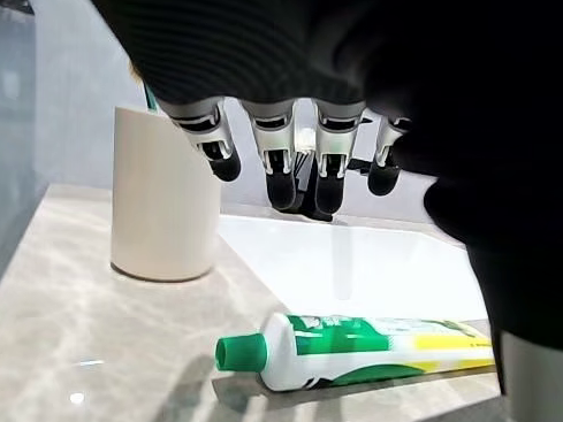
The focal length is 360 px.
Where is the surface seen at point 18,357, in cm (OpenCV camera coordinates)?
(-11.9, 6.7, 17.2)

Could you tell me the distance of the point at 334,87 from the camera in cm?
9.3

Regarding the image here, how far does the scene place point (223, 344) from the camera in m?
0.16

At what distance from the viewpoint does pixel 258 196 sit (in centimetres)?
75.2

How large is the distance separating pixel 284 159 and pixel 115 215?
0.635 ft

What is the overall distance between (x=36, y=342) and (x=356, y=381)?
0.524 feet

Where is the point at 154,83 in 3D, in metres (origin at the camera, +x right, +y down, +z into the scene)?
(-0.030, -0.031, 0.096)

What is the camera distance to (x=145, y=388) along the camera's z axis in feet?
0.53

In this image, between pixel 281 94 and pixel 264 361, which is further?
pixel 264 361

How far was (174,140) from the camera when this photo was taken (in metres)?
0.28

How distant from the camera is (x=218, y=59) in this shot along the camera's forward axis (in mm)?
85

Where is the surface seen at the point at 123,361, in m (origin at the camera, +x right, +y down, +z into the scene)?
(-0.077, 0.074, 0.181)

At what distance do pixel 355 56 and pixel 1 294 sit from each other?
0.25 meters

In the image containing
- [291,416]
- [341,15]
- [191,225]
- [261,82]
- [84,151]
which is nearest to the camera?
[341,15]

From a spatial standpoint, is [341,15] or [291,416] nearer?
[341,15]

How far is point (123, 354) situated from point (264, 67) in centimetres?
16.5

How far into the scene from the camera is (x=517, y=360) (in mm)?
64

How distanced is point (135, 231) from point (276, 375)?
186mm

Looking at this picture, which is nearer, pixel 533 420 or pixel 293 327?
pixel 533 420

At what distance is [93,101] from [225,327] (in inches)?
17.57

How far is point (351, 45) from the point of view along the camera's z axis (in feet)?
0.21

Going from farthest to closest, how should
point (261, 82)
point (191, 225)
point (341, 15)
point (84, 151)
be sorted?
point (84, 151), point (191, 225), point (261, 82), point (341, 15)

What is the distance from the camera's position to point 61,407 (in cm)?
14.5
